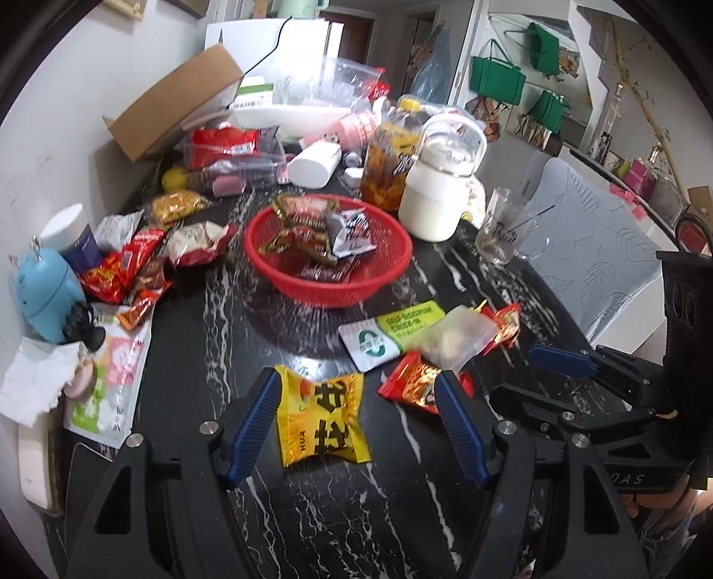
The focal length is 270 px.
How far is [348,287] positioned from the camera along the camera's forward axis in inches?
9.07

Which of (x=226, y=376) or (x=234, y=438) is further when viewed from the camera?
(x=226, y=376)

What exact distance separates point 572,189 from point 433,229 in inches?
20.86

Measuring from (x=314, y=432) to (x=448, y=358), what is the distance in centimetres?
12.9

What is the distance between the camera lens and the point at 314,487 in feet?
0.554

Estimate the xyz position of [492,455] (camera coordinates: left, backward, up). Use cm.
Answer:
(-4.0, -6.4, -4.5)

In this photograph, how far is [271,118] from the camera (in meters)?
0.510

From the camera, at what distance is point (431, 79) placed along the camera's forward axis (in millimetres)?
1562

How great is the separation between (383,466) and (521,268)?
0.408 m

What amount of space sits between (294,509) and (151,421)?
0.457ft

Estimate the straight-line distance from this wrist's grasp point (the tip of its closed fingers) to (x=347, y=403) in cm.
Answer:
7.1

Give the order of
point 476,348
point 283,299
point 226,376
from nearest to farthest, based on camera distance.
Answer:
point 226,376, point 476,348, point 283,299

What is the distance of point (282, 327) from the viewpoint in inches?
10.36

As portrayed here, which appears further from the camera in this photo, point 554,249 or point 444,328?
point 554,249

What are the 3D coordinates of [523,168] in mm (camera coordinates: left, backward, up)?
(-1330, -1674, 1053)

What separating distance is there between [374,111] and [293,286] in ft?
2.061

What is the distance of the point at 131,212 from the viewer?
1.192 ft

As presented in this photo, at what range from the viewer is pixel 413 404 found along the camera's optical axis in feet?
0.706

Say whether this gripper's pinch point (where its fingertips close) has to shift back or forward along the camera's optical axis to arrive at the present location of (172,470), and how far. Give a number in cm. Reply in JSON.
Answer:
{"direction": "back", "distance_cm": 7.2}

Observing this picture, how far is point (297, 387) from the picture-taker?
19.0 centimetres

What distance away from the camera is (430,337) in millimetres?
242

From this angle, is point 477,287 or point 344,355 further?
point 477,287

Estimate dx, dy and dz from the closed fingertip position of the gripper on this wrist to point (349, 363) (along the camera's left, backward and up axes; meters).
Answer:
(0.005, -0.118, -0.022)

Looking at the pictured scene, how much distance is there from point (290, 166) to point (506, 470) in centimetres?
51.9

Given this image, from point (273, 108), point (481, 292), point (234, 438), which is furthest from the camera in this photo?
point (273, 108)

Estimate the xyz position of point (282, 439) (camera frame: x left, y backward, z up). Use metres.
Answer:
(0.050, -0.167, -0.095)

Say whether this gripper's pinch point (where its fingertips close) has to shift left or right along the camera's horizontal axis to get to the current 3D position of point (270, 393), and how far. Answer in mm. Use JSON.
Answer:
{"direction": "left", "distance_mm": 34}
